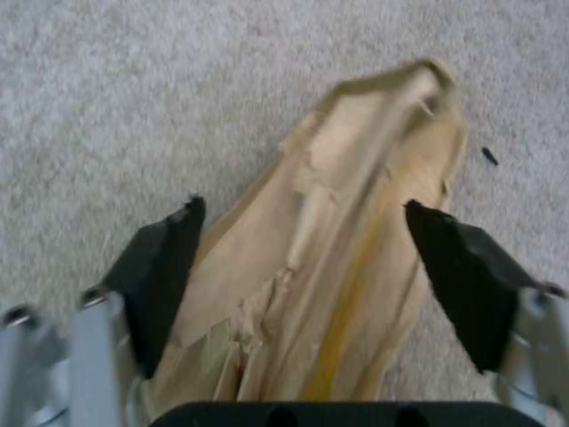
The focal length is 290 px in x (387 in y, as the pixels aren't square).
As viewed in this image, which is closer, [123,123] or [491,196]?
[123,123]

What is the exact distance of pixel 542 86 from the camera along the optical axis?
227 mm

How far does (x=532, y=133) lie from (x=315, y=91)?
16.4cm

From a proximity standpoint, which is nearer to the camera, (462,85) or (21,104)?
(21,104)

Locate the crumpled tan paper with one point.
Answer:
[332, 237]

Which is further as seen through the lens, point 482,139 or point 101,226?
point 482,139

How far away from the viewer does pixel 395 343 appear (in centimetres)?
14.8

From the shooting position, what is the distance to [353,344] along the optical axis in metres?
0.145

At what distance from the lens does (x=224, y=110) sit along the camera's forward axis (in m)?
0.166

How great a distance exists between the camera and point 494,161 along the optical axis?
0.194 metres

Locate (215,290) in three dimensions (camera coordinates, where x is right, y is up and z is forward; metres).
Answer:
(-0.034, -0.027, 0.141)

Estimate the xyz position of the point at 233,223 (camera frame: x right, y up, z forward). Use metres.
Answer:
(-0.027, -0.003, 0.148)

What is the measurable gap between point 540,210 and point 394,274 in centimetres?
11.7

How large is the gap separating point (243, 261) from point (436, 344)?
0.345ft

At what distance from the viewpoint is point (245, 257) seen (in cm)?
14.5

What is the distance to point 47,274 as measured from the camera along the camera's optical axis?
0.416 feet

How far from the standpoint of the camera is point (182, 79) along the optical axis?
16.7 cm

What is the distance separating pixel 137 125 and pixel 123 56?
0.036m
